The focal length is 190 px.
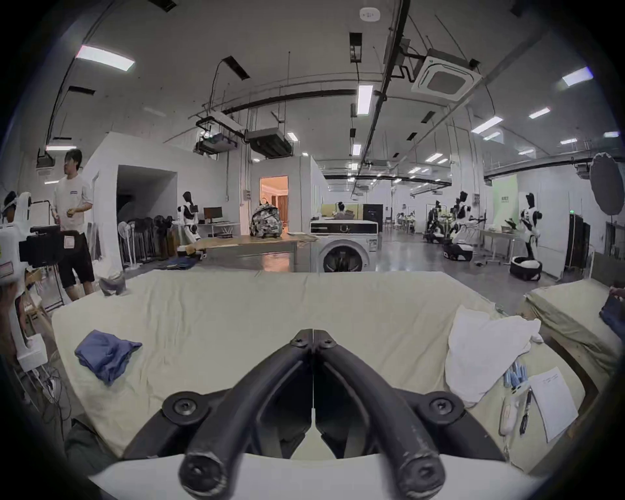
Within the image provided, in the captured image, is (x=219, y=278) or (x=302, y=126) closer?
(x=219, y=278)

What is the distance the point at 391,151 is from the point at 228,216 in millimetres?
7515

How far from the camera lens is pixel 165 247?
12.712 feet

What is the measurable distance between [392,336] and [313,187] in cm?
675.4

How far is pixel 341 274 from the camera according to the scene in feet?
3.453

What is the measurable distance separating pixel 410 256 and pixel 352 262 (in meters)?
3.149

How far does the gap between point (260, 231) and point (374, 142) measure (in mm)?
8327

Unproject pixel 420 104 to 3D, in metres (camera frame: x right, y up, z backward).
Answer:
(3.982, 5.398, -4.656)

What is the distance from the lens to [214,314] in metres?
0.595

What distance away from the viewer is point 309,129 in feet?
23.190

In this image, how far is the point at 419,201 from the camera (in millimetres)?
6790

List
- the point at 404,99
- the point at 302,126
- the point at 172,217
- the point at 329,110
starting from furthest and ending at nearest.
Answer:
the point at 302,126 > the point at 329,110 > the point at 404,99 > the point at 172,217

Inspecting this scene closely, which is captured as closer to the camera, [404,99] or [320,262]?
[320,262]

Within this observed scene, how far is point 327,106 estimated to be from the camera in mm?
5711

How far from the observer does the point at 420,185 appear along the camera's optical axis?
681.7 cm

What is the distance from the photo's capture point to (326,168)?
25.932 feet

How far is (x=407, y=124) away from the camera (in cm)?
637.9

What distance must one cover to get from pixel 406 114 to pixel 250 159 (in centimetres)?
658.9

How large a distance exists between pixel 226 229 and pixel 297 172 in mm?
3161

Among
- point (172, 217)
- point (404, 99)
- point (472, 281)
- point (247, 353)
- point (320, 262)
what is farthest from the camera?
point (404, 99)

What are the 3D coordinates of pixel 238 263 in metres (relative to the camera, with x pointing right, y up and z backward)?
(-0.536, -0.097, -1.276)

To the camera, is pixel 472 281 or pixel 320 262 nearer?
pixel 320 262

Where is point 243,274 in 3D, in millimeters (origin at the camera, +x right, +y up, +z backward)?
(-418, -145, -1058)
